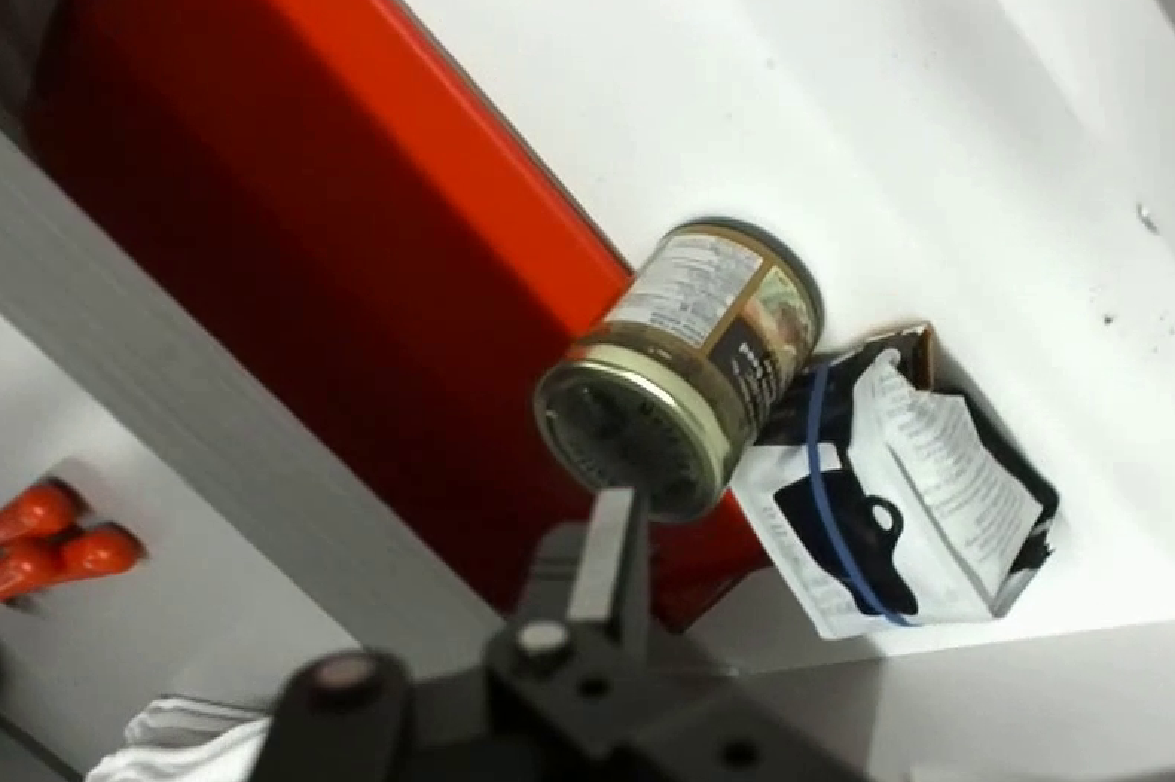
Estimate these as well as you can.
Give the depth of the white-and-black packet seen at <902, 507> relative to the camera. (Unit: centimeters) It's 37.7 cm away.
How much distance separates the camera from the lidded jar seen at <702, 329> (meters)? Close to 0.362 m.
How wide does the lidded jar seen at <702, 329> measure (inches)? roughly 2.6 in
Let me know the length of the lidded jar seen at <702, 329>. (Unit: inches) I'd guess 4.4 in.
